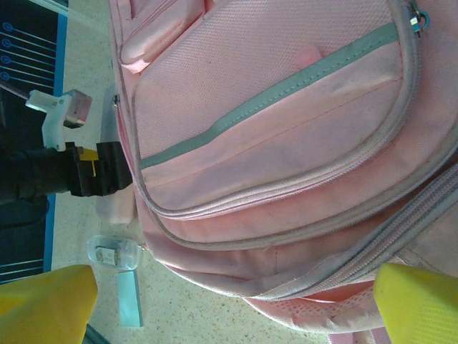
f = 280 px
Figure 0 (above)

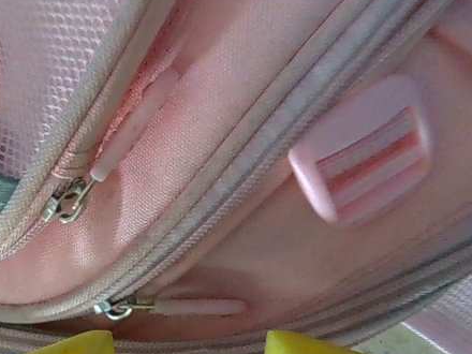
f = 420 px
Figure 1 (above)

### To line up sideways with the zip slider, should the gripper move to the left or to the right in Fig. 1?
left

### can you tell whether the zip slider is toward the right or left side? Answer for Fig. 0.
right

